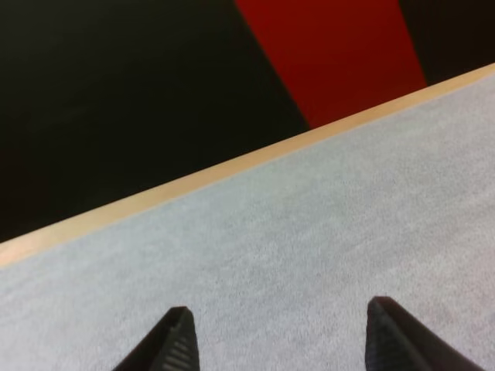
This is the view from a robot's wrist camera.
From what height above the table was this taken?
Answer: 418 mm.
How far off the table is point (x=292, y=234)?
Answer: 0 mm.
